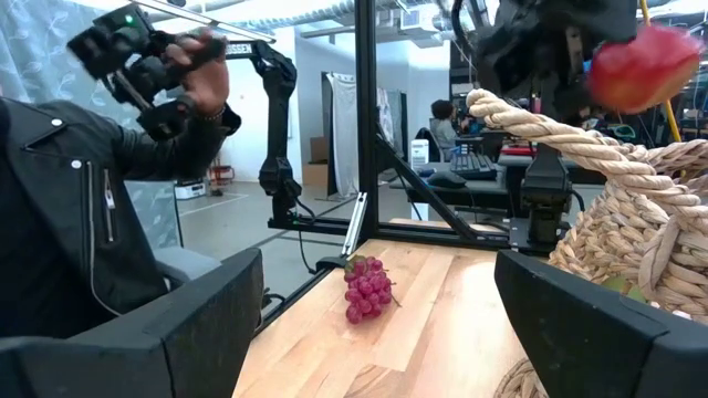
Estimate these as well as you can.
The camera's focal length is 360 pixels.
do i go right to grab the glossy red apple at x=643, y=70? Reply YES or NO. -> YES.
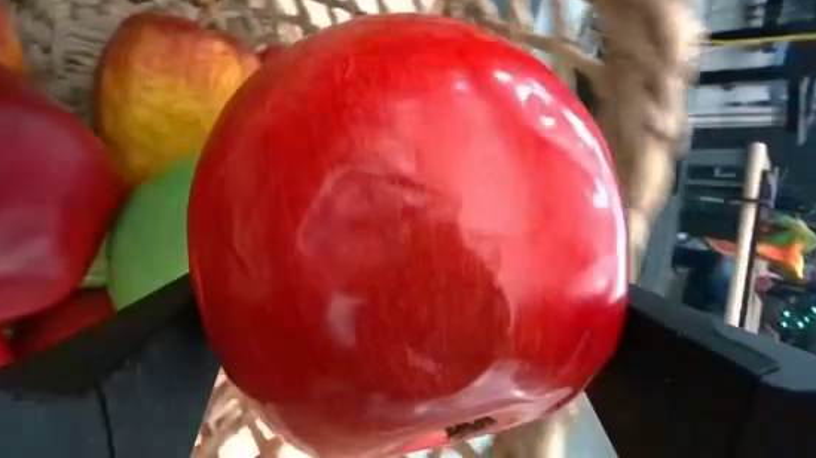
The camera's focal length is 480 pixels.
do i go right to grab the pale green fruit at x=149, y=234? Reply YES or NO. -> NO.
